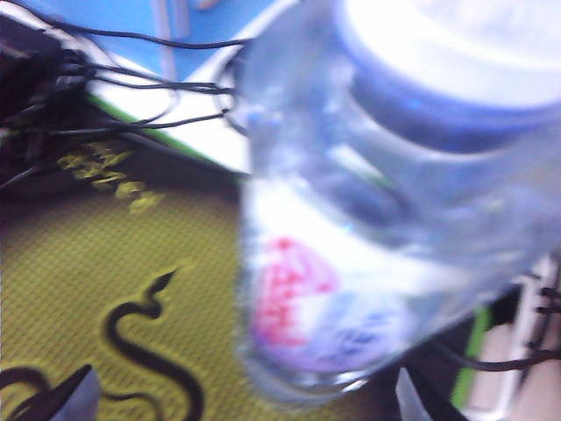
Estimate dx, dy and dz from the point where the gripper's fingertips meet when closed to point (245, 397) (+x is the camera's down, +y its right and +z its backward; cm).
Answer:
(4.5, -0.8, -7.8)

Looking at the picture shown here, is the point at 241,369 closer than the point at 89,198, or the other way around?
the point at 241,369

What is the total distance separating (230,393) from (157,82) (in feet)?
0.652

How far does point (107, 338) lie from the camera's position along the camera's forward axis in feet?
0.597

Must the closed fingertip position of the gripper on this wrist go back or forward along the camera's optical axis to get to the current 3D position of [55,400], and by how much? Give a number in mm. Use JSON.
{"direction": "back", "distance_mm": 17}

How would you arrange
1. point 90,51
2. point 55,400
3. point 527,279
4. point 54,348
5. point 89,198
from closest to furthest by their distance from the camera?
point 55,400, point 54,348, point 89,198, point 527,279, point 90,51

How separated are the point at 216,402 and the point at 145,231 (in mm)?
93

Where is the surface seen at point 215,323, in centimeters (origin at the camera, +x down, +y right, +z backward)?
(5.4, -3.4, -19.0)

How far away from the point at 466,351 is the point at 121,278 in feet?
0.564

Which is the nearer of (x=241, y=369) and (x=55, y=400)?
(x=55, y=400)

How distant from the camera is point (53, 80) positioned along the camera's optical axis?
24.3 centimetres

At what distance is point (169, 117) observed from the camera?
10.06 inches

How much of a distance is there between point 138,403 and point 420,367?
127 mm

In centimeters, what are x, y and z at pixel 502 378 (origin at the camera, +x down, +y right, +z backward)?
(8.9, 11.5, -21.1)

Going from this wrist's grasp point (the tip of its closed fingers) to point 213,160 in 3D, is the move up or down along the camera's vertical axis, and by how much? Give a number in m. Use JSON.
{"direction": "up", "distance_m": 0.066}

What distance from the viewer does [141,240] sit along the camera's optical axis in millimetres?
210

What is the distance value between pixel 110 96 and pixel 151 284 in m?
0.134

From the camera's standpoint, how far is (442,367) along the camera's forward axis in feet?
0.617

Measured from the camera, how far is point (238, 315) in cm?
19.3

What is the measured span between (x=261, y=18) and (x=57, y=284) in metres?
0.240

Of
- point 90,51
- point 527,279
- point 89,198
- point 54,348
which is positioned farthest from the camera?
point 90,51

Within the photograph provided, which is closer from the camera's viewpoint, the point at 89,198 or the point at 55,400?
the point at 55,400

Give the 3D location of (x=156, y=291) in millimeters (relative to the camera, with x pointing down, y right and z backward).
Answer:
(40, -63, -196)

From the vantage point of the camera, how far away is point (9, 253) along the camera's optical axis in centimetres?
19.9

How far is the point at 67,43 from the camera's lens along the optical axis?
259 millimetres

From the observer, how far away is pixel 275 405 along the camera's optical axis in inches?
6.83

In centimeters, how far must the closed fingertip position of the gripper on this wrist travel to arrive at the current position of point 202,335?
9.8
